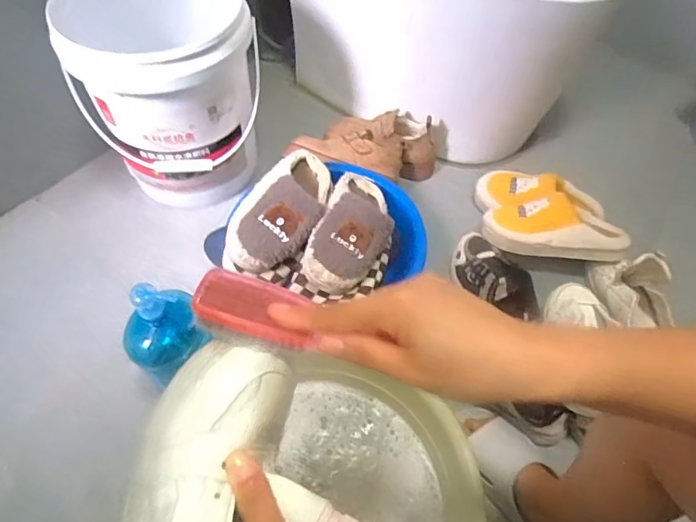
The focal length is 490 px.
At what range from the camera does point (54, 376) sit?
0.795 m

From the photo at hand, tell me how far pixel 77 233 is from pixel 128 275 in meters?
0.139

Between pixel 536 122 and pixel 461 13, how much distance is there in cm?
34.0

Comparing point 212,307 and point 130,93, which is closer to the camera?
point 212,307

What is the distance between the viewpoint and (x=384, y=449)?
0.657 meters

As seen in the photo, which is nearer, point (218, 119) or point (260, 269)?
point (260, 269)

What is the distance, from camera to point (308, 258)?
0.732 meters

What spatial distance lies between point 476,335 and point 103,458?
670 millimetres

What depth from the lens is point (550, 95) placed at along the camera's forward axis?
100.7 cm

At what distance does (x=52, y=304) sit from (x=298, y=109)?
0.676m

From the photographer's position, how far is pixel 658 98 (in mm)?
1141

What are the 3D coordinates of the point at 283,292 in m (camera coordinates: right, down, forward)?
(-0.043, 0.021, 0.327)

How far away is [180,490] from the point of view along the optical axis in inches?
10.58

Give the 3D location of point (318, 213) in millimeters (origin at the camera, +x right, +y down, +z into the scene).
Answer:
(-46, -74, 772)

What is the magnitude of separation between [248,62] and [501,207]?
1.737 feet

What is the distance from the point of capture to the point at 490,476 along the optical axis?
692mm

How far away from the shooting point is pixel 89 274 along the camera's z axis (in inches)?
35.28

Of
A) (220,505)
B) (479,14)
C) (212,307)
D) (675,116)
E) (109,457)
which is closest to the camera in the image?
(220,505)

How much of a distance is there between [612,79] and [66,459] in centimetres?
129.3

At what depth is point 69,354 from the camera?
2.675ft

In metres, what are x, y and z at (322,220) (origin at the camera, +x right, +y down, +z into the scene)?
(-0.040, -0.063, 0.767)

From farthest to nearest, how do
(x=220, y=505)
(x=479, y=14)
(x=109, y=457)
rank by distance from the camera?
(x=479, y=14) > (x=109, y=457) > (x=220, y=505)
